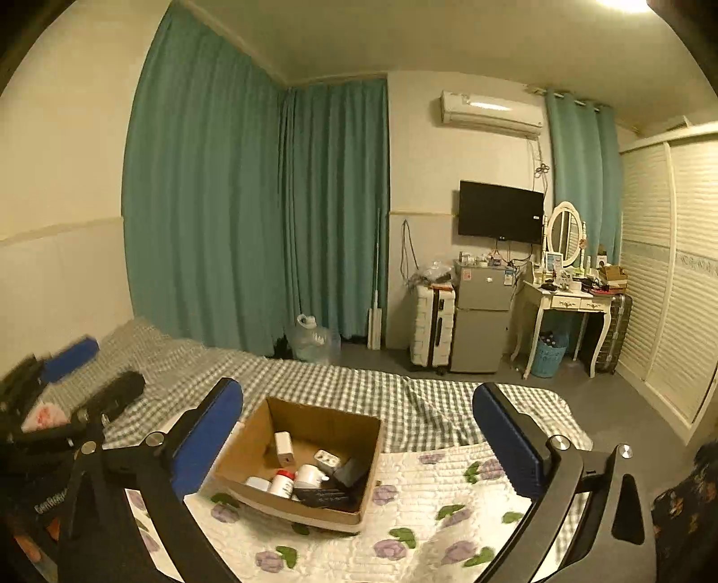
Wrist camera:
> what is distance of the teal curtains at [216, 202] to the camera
~142cm.
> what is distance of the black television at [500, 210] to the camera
~188cm.
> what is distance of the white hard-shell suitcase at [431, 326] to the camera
~187cm.
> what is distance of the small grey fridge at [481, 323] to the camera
~183cm.
